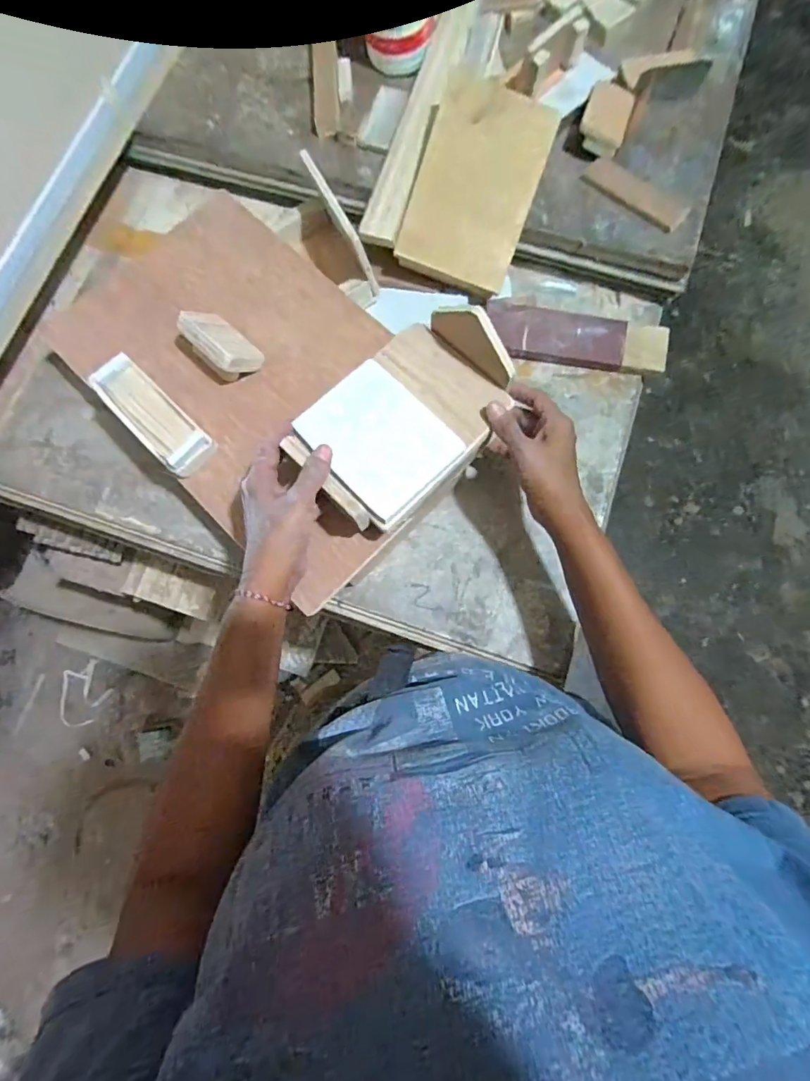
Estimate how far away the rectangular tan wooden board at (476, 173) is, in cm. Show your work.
Edges: (505, 86), (436, 281)
Real size ≈ 21.4 cm
Size in the image = sqrt((505 - 436)^2 + (281 - 86)^2) = 207 px
Focal length ≈ 490 px
Depth = focal length * real size / size in the image = 490 * 21.4 / 207 = 50.7 cm
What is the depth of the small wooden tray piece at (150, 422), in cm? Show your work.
Edges: (101, 365), (201, 466)
Real size ≈ 13.1 cm
Size in the image = sqrt((201 - 101)^2 + (466 - 365)^2) = 142 px
Depth = focal length * real size / size in the image = 490 * 13.1 / 142 = 45.2 cm
